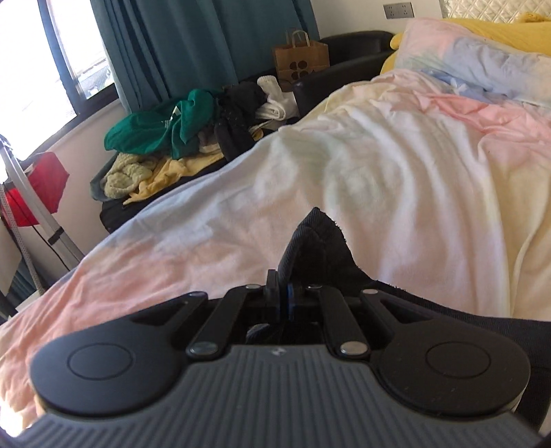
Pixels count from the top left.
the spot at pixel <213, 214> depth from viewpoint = 30 cm
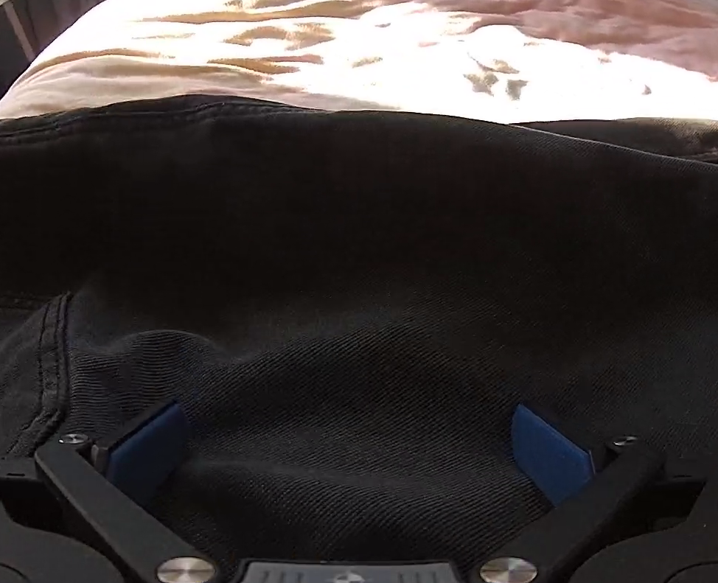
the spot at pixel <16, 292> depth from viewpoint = 18 cm
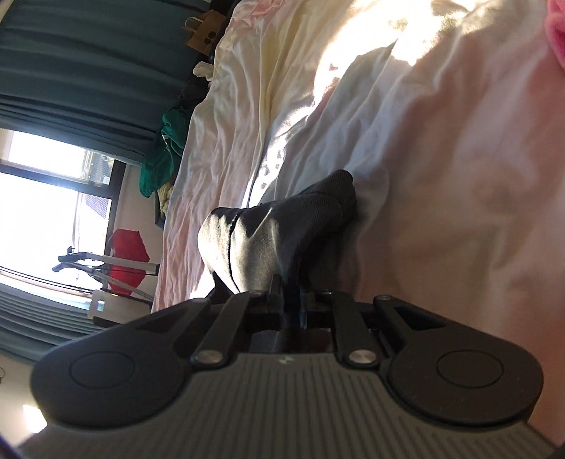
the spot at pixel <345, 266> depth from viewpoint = 17 cm
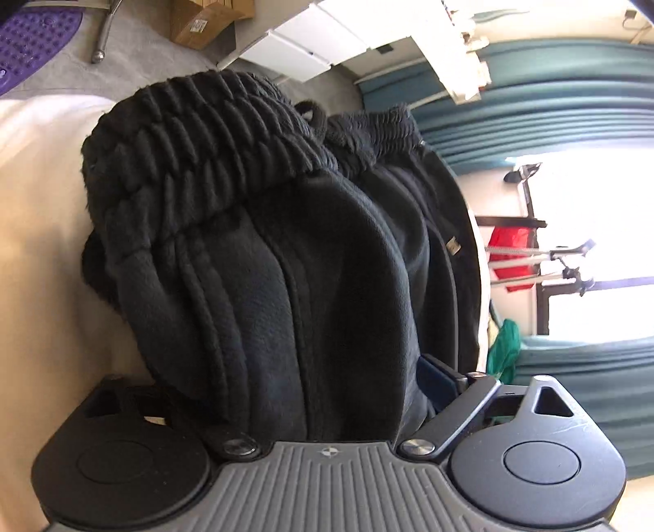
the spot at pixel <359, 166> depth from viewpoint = 22 cm
